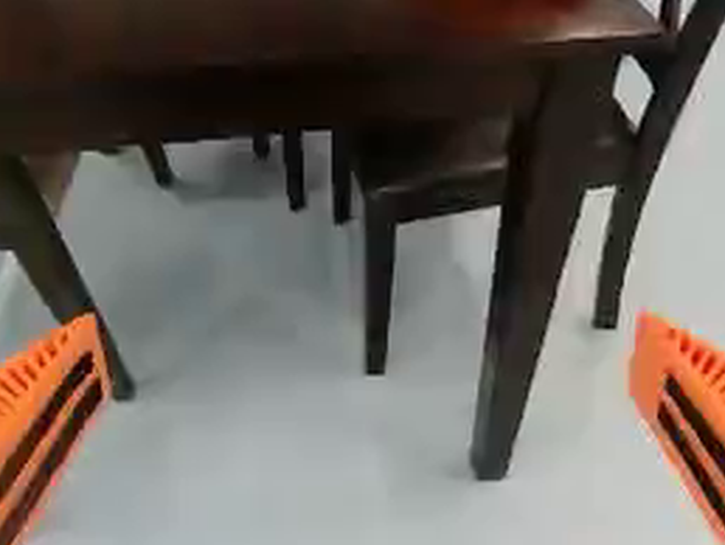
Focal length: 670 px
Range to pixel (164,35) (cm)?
46.7 centimeters
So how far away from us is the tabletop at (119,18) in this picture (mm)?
483 millimeters
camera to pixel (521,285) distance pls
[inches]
26.9 inches
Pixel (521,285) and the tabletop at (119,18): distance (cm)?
44.4 centimeters
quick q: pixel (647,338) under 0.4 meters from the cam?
yep
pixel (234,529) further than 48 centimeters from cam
yep
